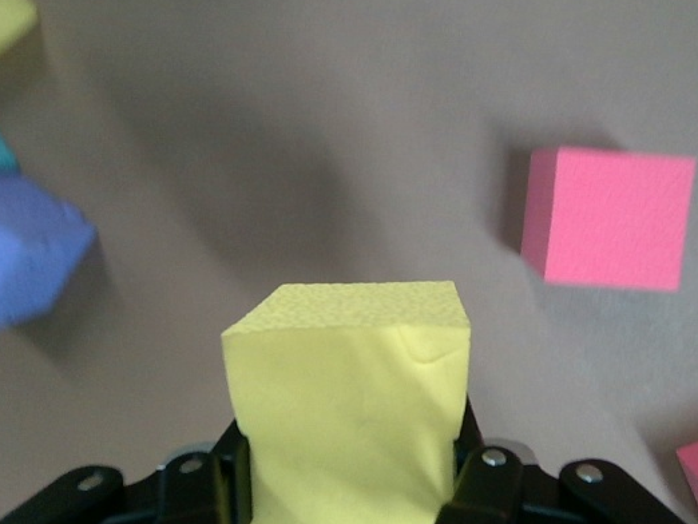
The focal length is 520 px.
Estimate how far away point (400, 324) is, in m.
0.13
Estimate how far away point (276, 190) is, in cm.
29.5
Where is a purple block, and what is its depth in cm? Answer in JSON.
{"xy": [26, 238], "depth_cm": 25.7}
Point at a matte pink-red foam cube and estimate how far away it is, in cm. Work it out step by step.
Position in the image: (606, 217)
Edge pixels: (602, 285), (613, 151)
Size in pixels = sqrt((613 - 602)^2 + (285 - 151)^2) = 134 px
Actual size ≈ 5.9 cm
Depth = focal length * actual size / size in pixels = 520 * 5.9 / 134 = 22.9 cm
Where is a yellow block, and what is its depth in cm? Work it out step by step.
Position in the image: (346, 374)
Edge pixels: (236, 410), (463, 410)
Size in pixels = 463 - 236 = 227 px
Actual size ≈ 5.5 cm
Depth = focal length * actual size / size in pixels = 520 * 5.5 / 227 = 12.6 cm
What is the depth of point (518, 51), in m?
0.28
